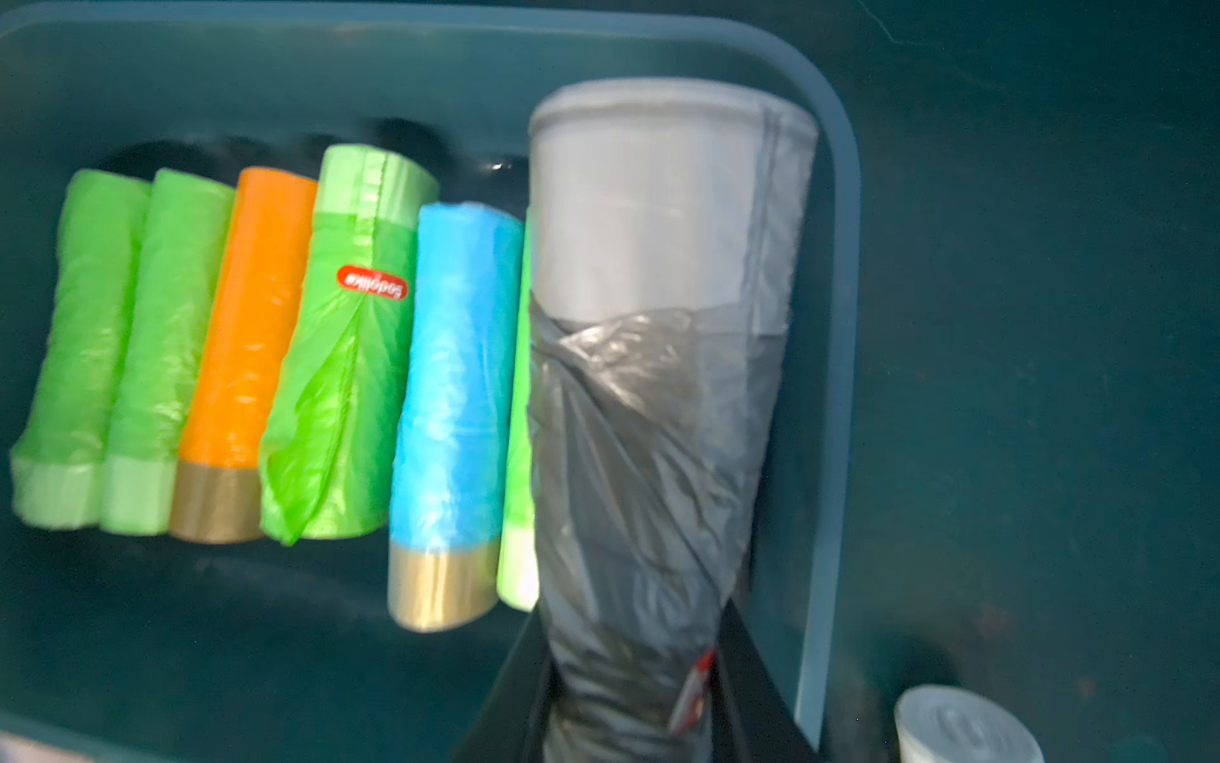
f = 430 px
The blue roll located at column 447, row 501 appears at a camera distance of 16 centimeters.
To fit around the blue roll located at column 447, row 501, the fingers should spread 4 centimeters.
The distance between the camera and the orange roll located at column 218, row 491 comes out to 17 centimeters.
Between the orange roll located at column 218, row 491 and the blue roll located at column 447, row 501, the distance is 10 centimeters.
